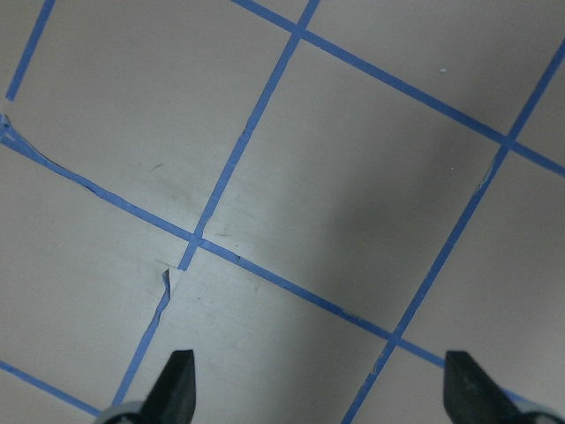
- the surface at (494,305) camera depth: 44 centimeters
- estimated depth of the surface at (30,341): 47 centimeters
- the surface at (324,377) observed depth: 46 centimeters
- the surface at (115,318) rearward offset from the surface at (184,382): 33 centimeters
